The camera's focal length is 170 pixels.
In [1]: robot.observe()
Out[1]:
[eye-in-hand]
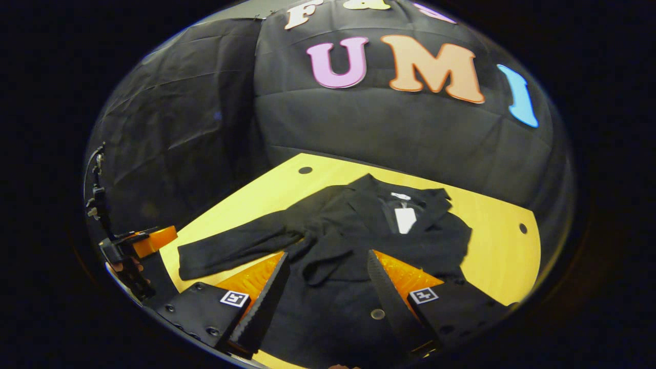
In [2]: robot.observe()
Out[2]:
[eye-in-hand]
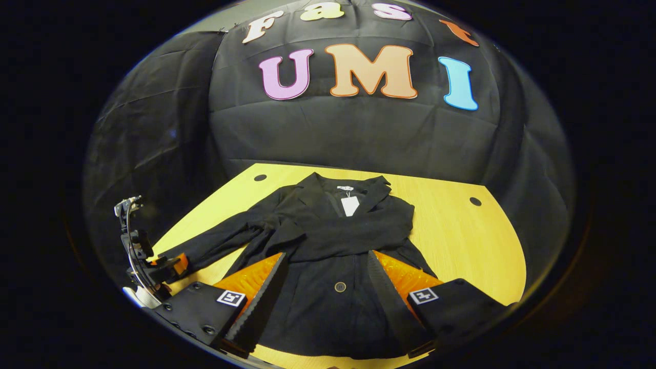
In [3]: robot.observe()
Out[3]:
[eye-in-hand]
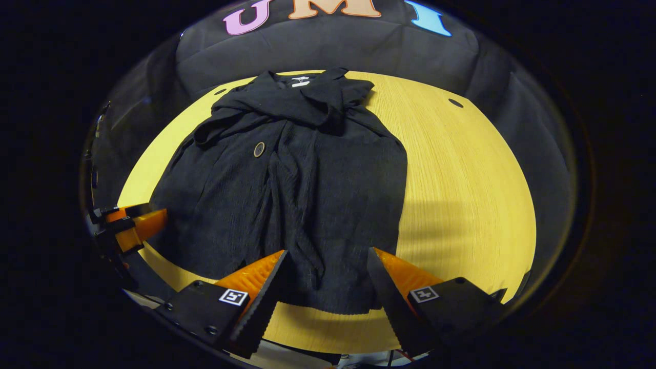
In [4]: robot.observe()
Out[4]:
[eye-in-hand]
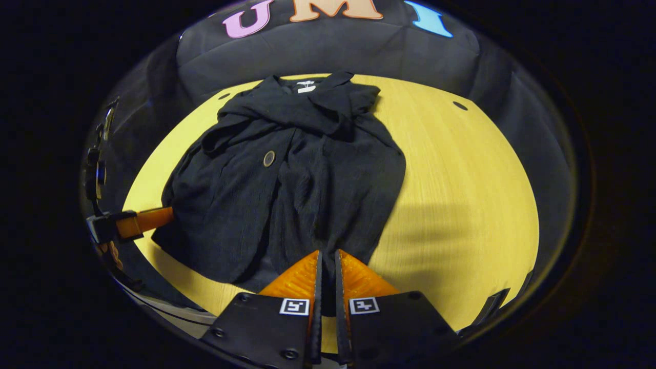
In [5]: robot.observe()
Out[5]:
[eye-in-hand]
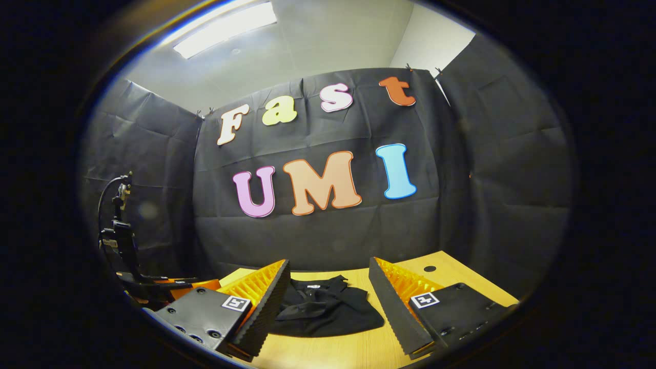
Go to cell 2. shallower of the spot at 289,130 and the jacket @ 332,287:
jacket @ 332,287
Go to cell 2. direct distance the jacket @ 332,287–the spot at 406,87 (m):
0.790
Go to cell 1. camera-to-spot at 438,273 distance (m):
0.230
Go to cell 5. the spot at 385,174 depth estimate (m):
0.824
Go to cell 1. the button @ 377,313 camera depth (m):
0.200
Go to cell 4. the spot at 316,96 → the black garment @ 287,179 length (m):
0.195
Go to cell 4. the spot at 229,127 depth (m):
0.260
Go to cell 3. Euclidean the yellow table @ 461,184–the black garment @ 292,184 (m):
0.225
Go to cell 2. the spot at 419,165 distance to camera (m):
0.673
